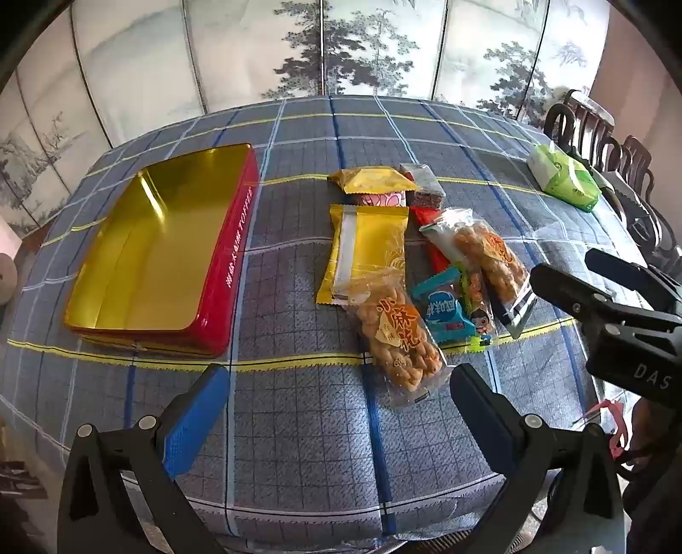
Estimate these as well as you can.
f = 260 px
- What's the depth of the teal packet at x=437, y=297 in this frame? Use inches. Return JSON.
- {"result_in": 7.3}
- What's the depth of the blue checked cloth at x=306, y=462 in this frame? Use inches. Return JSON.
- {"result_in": 5.6}
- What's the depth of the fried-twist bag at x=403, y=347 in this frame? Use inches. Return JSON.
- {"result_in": 6.7}
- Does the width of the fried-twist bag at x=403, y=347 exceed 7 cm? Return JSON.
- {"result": false}
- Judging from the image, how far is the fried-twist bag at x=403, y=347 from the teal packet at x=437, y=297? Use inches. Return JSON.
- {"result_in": 1.8}
